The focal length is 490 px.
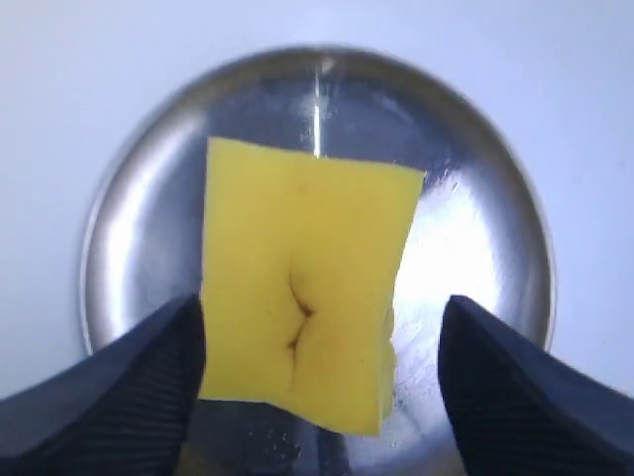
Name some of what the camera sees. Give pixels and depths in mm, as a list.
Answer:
- plate (130, 228): 291 mm
- sponge (298, 269): 238 mm

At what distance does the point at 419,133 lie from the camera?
12.05 inches

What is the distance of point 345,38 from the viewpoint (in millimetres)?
327

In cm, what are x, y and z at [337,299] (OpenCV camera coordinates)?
(1.0, 3.9, 23.5)

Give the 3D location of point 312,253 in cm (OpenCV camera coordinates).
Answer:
(-0.2, 1.7, 23.9)

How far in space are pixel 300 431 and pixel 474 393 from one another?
0.206 m

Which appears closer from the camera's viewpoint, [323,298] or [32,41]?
[323,298]

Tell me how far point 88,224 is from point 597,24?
1.139 ft

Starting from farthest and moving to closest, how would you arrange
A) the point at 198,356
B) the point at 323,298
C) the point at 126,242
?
1. the point at 126,242
2. the point at 323,298
3. the point at 198,356

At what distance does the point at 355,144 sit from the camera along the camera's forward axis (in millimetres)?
309

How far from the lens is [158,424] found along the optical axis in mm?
87

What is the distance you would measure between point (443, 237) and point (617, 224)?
0.358ft

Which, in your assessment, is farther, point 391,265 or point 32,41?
point 32,41

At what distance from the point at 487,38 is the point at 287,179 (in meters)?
0.182

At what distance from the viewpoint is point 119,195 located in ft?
0.960

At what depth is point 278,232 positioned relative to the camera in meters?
0.241

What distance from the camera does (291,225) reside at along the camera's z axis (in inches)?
9.49

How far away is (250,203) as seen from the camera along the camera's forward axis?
9.54 inches
